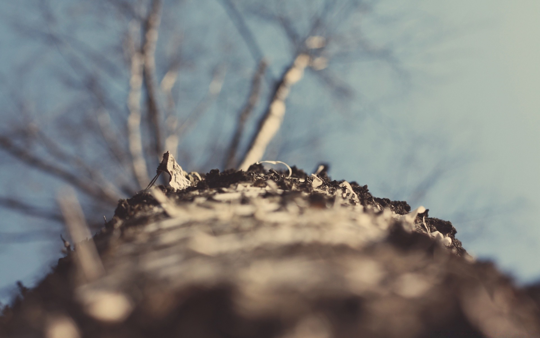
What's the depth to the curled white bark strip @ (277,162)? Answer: about 24.3 centimetres
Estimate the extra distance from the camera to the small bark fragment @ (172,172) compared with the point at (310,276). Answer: about 11.4 centimetres
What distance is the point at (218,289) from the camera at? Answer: about 11.6 centimetres
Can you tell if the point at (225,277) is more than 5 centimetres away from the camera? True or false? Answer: true
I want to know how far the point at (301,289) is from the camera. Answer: about 11.5 centimetres
